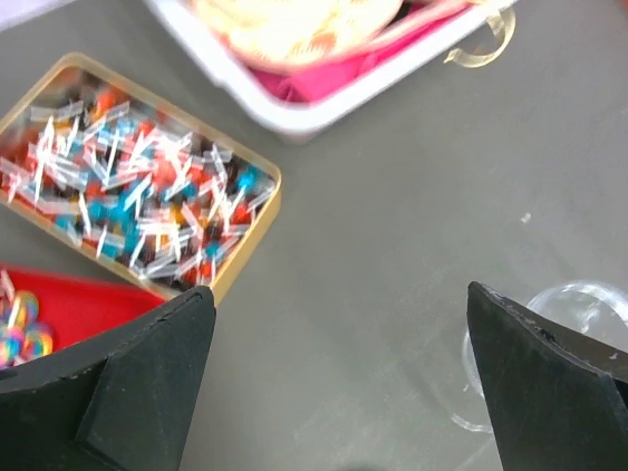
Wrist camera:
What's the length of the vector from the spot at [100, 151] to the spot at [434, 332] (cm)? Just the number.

30.0

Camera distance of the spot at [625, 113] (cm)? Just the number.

41.5

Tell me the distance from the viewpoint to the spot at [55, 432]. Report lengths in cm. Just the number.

7.0

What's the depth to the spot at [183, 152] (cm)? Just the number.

35.2

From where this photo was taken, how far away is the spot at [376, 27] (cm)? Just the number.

33.1

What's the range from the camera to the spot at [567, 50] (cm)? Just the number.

43.2

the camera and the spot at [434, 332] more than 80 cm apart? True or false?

false

